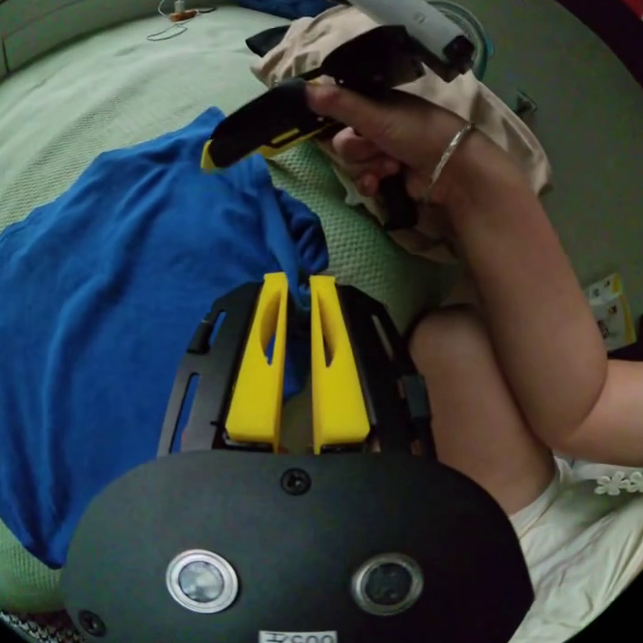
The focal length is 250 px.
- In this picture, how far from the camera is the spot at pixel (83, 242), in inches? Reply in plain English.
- The spot at pixel (83, 242) sits 8.0 inches from the camera.
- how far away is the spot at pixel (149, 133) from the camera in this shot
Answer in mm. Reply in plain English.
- Looking through the camera, the spot at pixel (149, 133) is about 273 millimeters away.
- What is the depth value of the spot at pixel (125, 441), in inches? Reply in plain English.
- From the lens, the spot at pixel (125, 441) is about 7.2 inches away.
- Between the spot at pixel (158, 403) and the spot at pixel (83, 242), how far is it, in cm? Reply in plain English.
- Measured point to point, the spot at pixel (83, 242) and the spot at pixel (158, 403) are 21.3 centimeters apart.
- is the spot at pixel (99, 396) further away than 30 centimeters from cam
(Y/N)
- N
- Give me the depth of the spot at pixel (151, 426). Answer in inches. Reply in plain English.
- From where the picture was taken, the spot at pixel (151, 426) is about 7.7 inches away.
